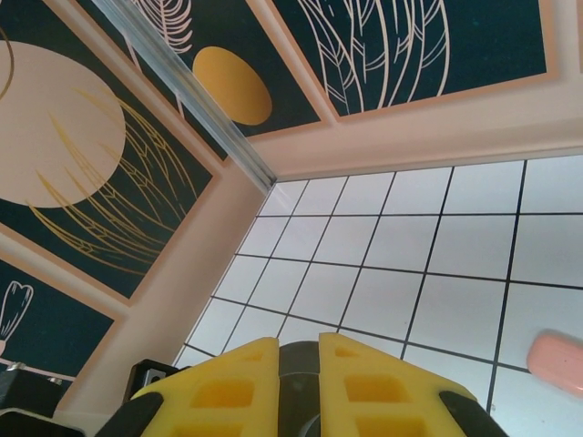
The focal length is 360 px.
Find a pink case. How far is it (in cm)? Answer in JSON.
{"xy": [556, 357], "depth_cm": 33.7}
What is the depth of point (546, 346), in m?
0.347
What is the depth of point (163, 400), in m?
0.062
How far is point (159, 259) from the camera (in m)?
0.709
